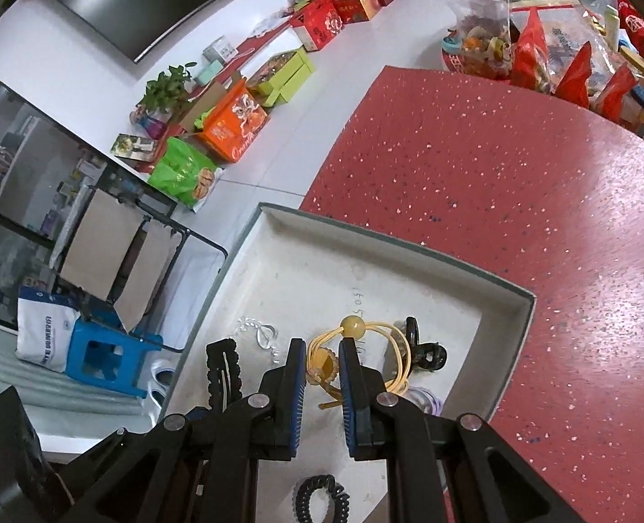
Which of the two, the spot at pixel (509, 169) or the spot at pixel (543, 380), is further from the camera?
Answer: the spot at pixel (509, 169)
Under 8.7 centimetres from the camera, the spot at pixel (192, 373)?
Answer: nope
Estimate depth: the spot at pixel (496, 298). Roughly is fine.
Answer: 14 centimetres
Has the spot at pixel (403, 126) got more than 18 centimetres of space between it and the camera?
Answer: yep
